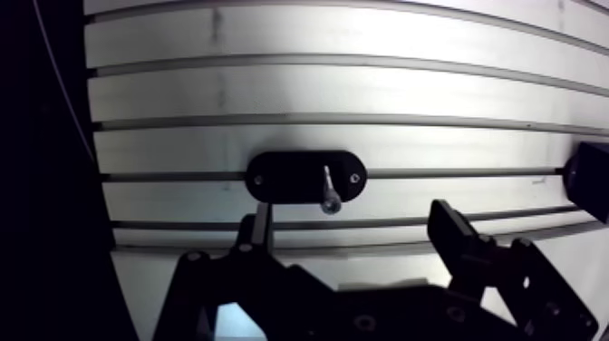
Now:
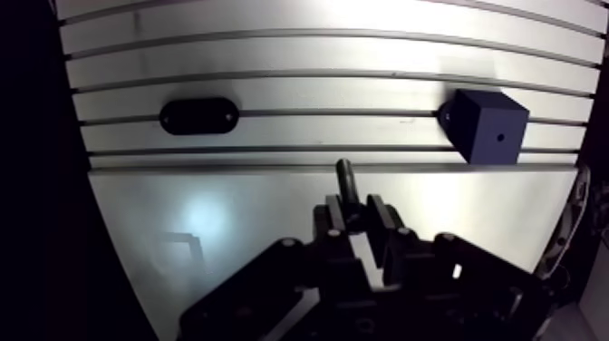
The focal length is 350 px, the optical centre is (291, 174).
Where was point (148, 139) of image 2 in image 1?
[214, 208]
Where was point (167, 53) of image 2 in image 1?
[262, 77]
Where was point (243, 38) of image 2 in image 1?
[377, 67]
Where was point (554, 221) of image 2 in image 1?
out of view
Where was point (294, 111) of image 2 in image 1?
[429, 171]
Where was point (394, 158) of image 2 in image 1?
[520, 225]
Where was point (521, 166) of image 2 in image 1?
out of view
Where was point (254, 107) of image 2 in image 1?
[381, 166]
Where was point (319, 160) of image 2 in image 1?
hidden
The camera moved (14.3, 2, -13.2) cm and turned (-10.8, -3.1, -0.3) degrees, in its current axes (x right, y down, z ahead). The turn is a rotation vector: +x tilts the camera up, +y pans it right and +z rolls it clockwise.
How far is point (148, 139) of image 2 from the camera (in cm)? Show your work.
Same point in image 1: (214, 208)
Lens distortion: too large to triangulate
Depth: about 44.8 cm
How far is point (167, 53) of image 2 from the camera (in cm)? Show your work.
Same point in image 1: (262, 77)
Lens distortion: too large to triangulate
Depth: about 38.8 cm
